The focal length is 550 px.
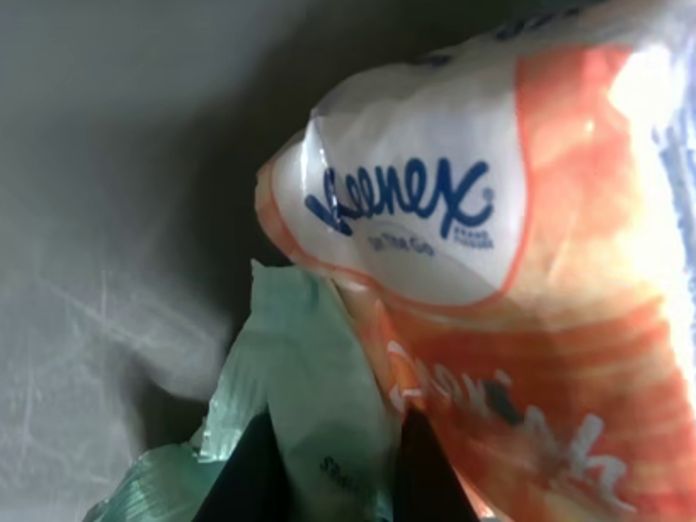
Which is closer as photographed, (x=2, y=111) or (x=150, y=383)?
(x=2, y=111)

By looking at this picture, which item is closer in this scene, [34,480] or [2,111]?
[2,111]

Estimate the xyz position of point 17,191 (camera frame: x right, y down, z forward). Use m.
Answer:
(-0.056, -0.012, 0.090)

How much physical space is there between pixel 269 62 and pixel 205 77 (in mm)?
12

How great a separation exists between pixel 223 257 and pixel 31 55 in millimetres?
47

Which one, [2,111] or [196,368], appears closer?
[2,111]

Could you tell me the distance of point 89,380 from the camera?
4.12 inches

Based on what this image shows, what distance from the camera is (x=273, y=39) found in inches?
3.82

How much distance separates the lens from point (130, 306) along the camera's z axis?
0.10m

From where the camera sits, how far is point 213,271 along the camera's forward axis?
0.348 ft

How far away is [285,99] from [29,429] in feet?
0.27

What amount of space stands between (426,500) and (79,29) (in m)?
0.09

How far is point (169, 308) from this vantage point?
105 millimetres

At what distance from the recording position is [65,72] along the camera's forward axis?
3.42 inches

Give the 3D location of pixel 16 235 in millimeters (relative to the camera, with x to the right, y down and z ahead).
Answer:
(-58, -4, 92)

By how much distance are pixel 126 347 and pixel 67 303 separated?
0.01 m

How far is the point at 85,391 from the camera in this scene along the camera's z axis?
10.5cm

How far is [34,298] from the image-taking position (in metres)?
0.10

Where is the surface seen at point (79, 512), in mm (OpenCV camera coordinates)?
(-59, 55, 116)

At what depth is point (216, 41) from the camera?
9.4 centimetres
